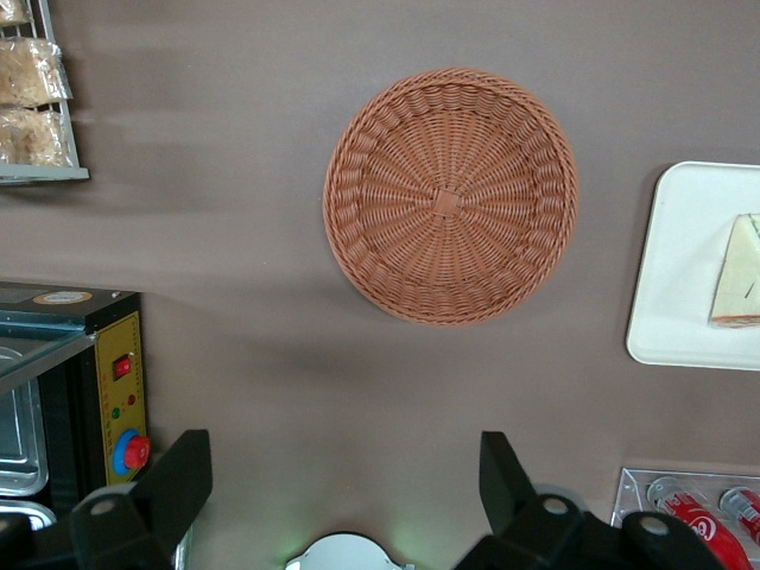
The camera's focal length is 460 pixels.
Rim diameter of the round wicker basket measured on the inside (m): 0.275 meters
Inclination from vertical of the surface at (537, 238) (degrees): 37 deg
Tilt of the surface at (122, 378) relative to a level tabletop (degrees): 87 deg
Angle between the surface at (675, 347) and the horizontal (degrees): 2 deg
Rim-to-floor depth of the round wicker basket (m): 0.048 meters
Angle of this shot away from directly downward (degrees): 13 deg
